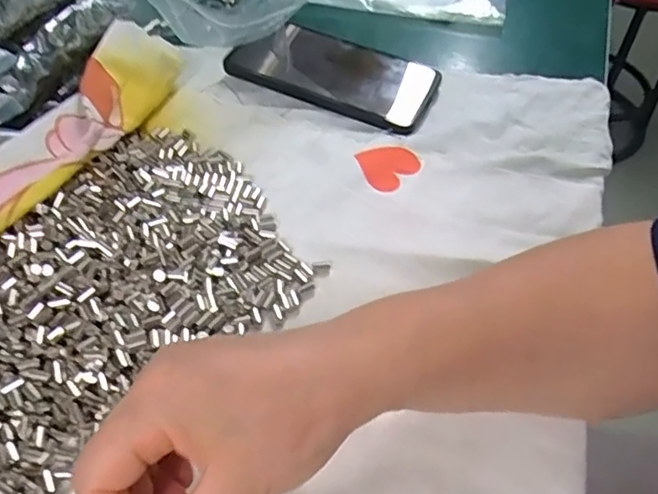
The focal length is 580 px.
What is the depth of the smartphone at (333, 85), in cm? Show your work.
Edges: (236, 47), (429, 106)
Actual span across the view ≈ 16.2 cm
Span in pixels = √((429 − 236)² + (106 − 47)²) = 202 px
Distance = focal length × actual span / span in pixels = 580 × 16.2 / 202 = 46.5 cm
